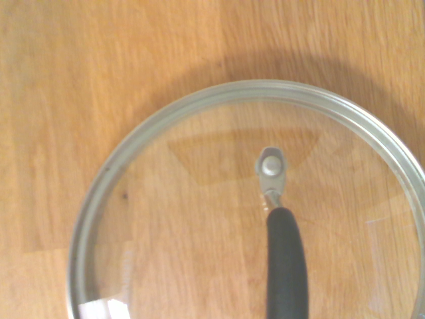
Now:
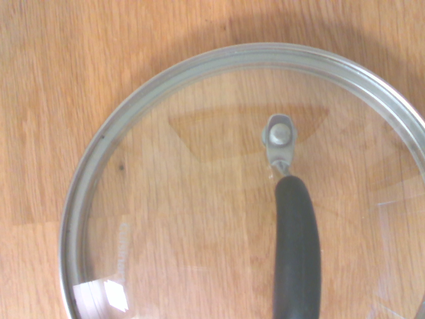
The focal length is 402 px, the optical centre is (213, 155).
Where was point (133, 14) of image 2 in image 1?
[135, 54]
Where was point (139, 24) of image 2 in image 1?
[141, 63]
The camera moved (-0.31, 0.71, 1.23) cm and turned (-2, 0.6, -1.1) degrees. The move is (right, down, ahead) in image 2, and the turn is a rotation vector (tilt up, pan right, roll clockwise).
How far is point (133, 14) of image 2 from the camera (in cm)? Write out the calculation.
Same point in image 1: (135, 54)
Lens distortion: small
Without the rotation = (135, 54) rotated by (2, -0.6, 1.1) degrees = (132, 37)
Disparity in y = 37 - 14 = 23 px
Pixels from centre = 37 - 155 = -118 px
Depth = (focal length * move down - pixels from centre * move ahead) / disparity = (402 * 0.71 - (-118) * 1.23) / 23 = (285.42 - (-145.14)) / 23 = 430.56 / 23 = 18.7 cm
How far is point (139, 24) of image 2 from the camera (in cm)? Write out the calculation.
Same point in image 1: (141, 63)
Lens distortion: small
Without the rotation = (141, 63) rotated by (2, -0.6, 1.1) degrees = (138, 46)
Disparity in y = 46 - 24 = 22 px
Pixels from centre = 46 - 155 = -109 px
Depth = (focal length * move down - pixels from centre * move ahead) / disparity = (402 * 0.71 - (-109) * 1.23) / 22 = (285.42 - (-134.07)) / 22 = 419.49 / 22 = 19.1 cm
